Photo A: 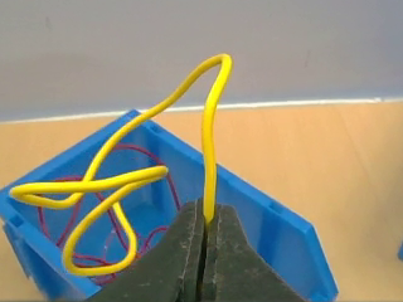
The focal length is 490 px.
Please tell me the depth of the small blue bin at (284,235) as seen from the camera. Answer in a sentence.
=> I'd estimate 38.0 centimetres.
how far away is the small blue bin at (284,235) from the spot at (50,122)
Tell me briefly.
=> Approximately 36.8 centimetres.
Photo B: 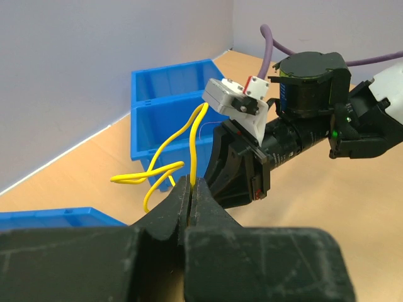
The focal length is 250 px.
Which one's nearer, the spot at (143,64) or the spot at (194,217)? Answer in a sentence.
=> The spot at (194,217) is in front.
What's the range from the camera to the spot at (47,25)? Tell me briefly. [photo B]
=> Approximately 45.0 centimetres.
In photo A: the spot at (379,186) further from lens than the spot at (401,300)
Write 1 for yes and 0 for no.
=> 1
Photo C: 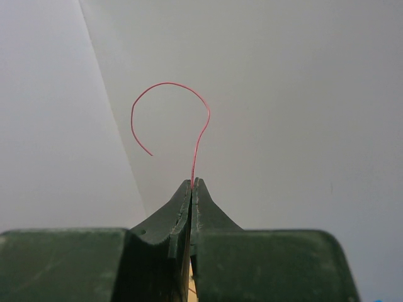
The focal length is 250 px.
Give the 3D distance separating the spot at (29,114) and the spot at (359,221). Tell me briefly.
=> approx 80.3 centimetres
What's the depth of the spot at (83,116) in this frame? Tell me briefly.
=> 75.2 centimetres or so.
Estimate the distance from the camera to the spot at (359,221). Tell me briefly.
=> Around 45.4 centimetres.
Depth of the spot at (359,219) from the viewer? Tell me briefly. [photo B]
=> Estimated at 41.8 centimetres.
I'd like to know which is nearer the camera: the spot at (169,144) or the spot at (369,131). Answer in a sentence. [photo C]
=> I'd say the spot at (369,131).
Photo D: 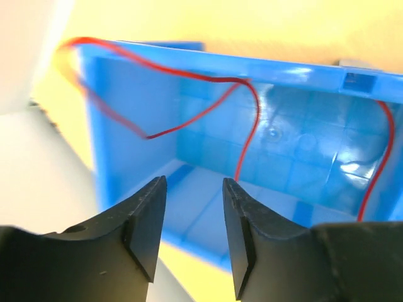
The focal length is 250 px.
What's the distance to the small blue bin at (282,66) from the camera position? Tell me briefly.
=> 10.8 centimetres, roughly.
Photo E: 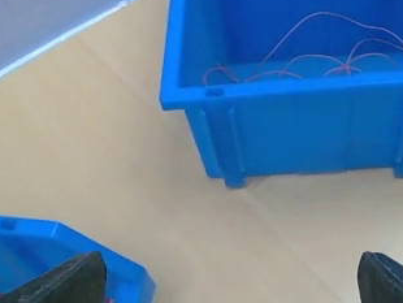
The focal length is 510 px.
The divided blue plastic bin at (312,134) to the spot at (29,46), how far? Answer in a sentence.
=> The distance is about 33.3 centimetres.
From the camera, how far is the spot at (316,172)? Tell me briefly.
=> 40.8 centimetres or so.
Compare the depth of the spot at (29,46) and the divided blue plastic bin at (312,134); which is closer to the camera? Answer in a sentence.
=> That would be the divided blue plastic bin at (312,134).
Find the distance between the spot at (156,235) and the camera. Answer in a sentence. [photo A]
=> It's about 48.9 centimetres away.
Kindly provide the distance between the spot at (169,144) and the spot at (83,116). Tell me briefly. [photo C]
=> Close to 28.2 centimetres.
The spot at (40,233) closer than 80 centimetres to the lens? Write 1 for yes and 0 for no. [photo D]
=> 1
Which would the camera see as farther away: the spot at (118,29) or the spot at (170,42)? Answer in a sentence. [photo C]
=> The spot at (118,29), it's more distant.
